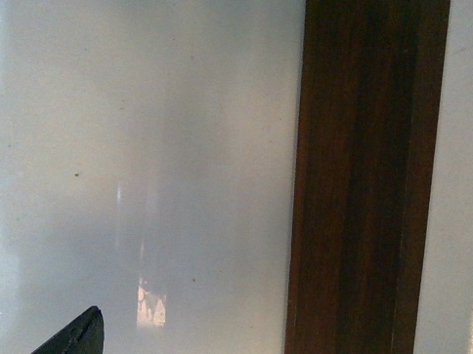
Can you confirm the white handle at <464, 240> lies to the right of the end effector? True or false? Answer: true
